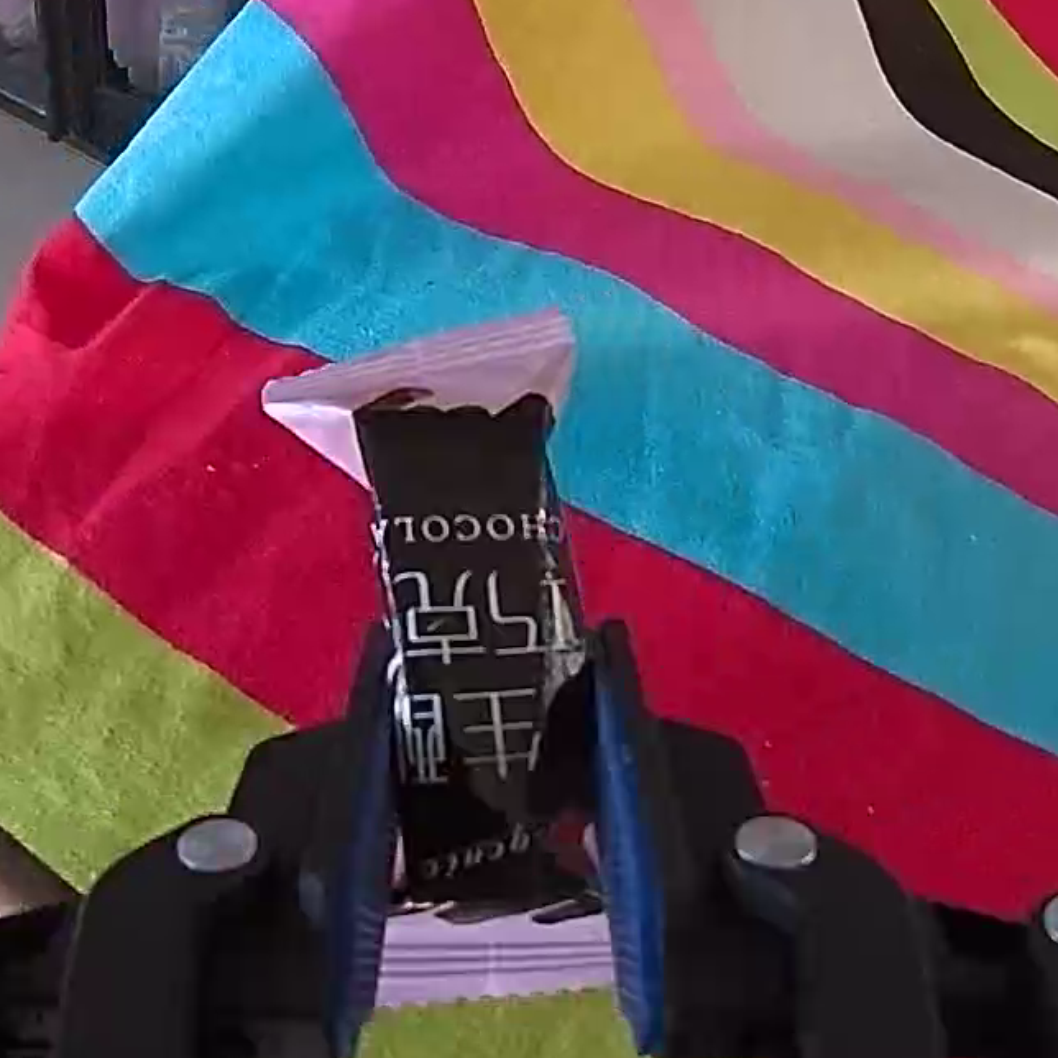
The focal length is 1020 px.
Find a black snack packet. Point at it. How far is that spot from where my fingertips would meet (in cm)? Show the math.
Where the fingertips would meet: pixel (500, 672), depth: about 13.1 cm
Black snack packet: pixel (473, 544), depth: about 11.2 cm
Ahead = object depth - fingertip depth = 11.2 - 13.1 = -1.9 cm
Right of the fingertips: about -0.3 cm
Down from the fingertips: about -2.0 cm
Straight-line distance = sqrt(ahead^2 + right^2 + down^2) = sqrt((-1.9)^2 + (-0.3)^2 + (-2.0)^2) = 2.8 cm
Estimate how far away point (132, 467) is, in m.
0.182
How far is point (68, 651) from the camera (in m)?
0.154
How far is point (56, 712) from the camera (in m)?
0.146
